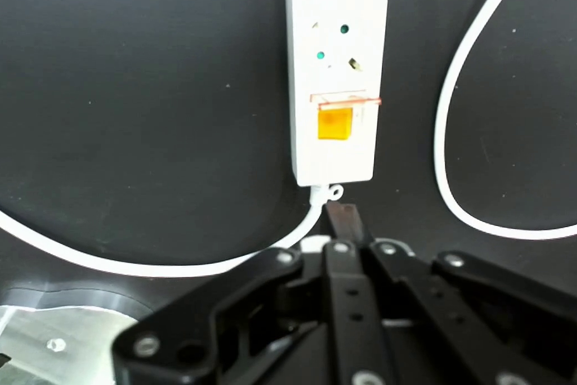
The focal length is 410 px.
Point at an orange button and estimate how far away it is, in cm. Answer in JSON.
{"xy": [336, 118], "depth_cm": 24.1}
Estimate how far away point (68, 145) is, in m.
0.28
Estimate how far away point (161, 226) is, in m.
0.32
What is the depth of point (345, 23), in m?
0.22
